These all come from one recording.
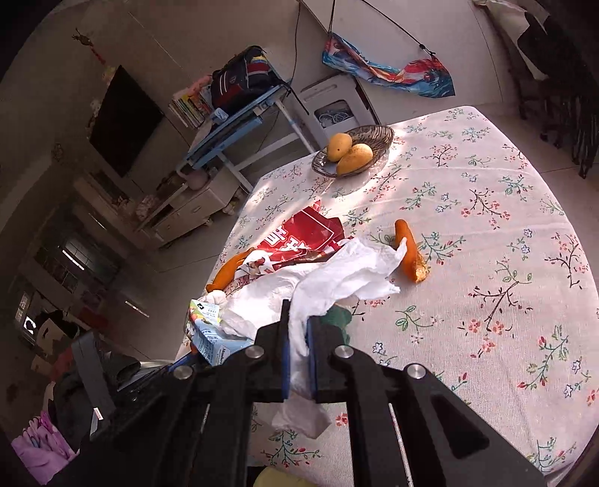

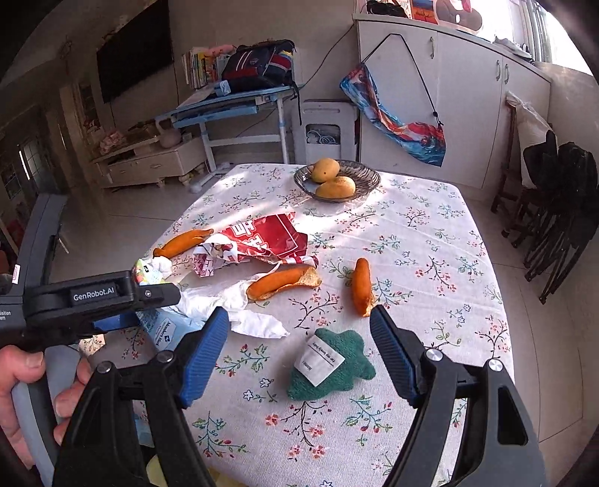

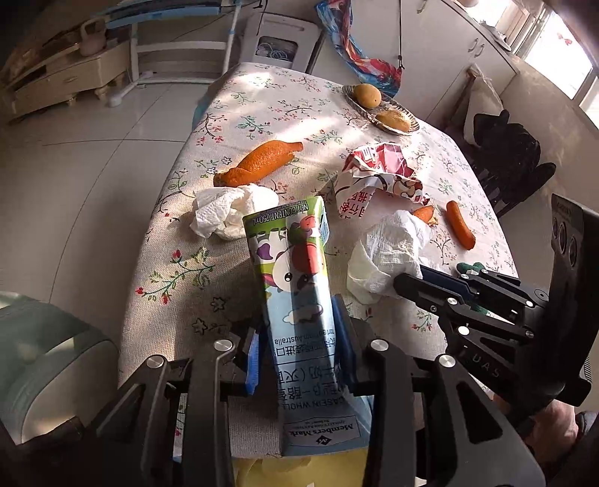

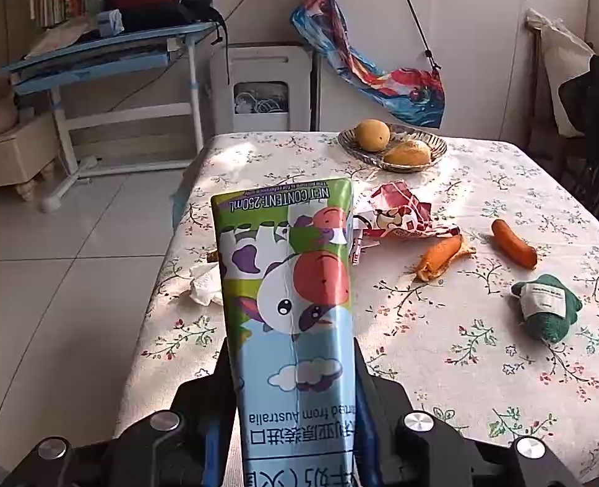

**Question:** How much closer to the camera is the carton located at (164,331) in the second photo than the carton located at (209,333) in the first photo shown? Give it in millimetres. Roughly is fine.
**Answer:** 44 millimetres

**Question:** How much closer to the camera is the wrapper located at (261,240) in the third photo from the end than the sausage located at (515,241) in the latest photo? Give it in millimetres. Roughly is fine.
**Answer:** 47 millimetres

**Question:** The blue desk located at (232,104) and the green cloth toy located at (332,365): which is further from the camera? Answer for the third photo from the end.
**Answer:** The blue desk

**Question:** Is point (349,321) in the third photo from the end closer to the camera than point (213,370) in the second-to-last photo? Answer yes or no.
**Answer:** No

